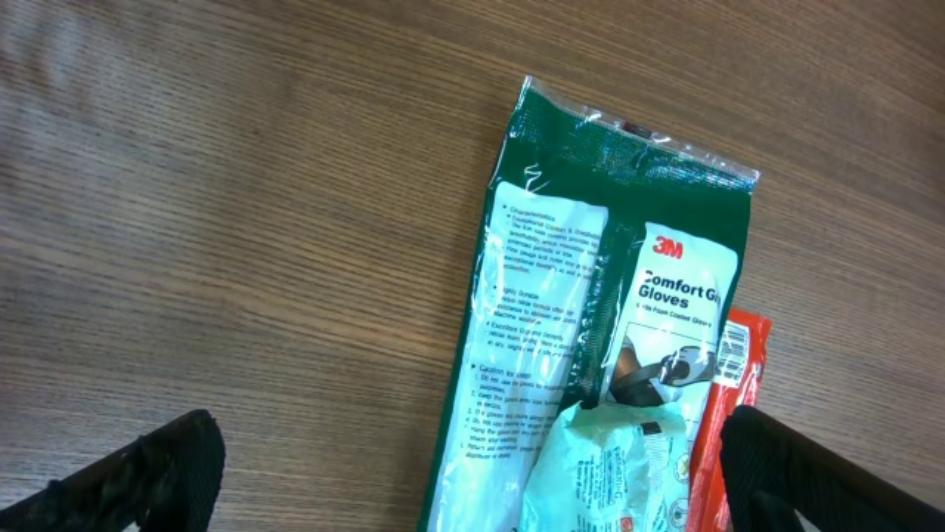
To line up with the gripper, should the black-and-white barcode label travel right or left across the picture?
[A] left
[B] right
[A]
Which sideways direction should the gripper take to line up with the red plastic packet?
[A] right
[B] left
[A]
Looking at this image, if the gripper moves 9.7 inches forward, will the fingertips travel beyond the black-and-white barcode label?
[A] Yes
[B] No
[A]
